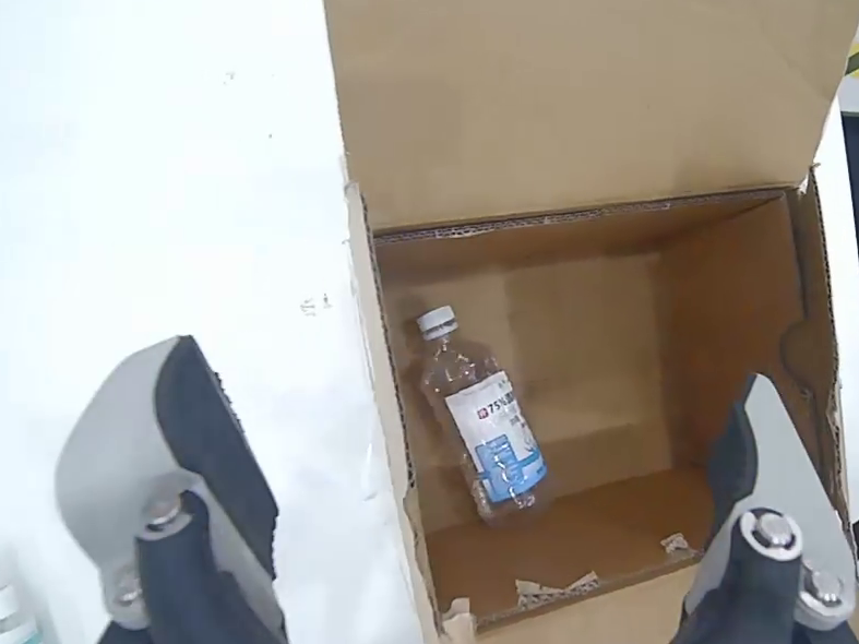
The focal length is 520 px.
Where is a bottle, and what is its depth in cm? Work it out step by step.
Pixel: (472, 398)
Edges: (431, 310), (525, 514)
Apparent span = sqrt((525 - 431)**2 + (514 - 310)**2) = 225 px
Physical span ~ 18.1 cm
Depth = focal length * physical span / apparent span = 520 * 18.1 / 225 = 41.8 cm
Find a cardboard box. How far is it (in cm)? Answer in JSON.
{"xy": [579, 158], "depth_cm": 29.0}
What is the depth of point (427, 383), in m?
0.405
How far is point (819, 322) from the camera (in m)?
0.339
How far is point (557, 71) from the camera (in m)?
0.252
